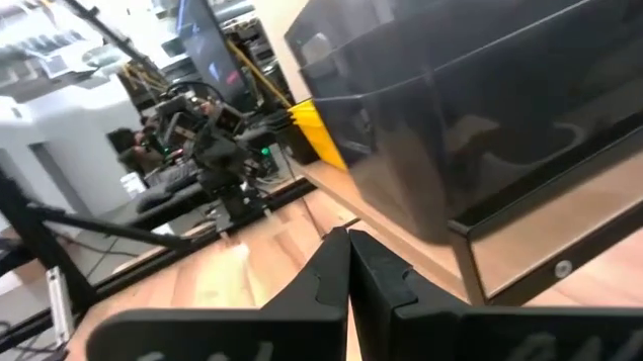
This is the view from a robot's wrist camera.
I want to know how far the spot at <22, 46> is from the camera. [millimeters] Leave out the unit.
4016

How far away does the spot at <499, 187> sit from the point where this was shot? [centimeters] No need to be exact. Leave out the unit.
15

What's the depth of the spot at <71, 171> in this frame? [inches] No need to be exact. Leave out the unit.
181

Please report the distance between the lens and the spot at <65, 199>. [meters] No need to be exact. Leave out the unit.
4.66

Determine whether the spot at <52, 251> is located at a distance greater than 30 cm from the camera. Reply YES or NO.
YES.

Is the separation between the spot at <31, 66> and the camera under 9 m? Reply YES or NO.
YES.

